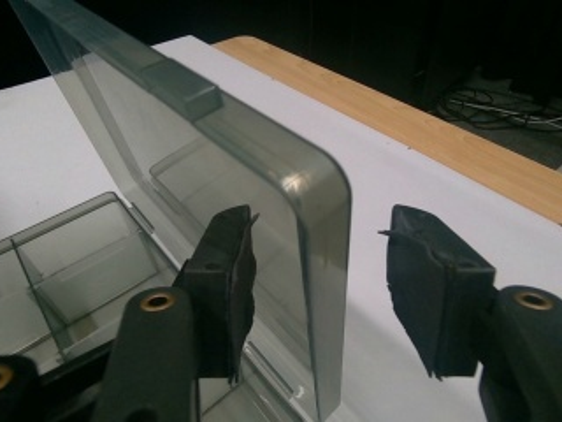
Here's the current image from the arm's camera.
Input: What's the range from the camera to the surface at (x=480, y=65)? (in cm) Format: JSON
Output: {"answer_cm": 179.4}
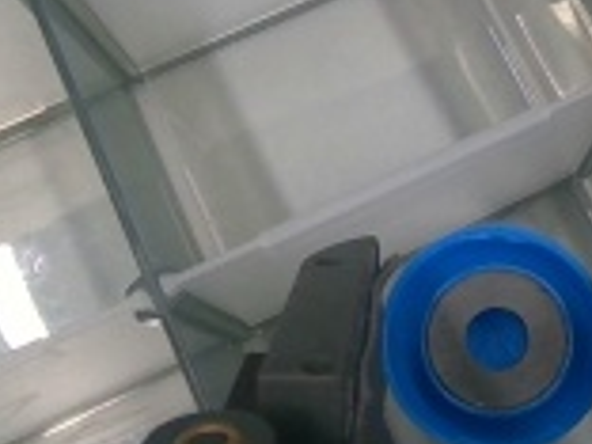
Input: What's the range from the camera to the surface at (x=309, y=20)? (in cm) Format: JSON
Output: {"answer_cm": 14.7}
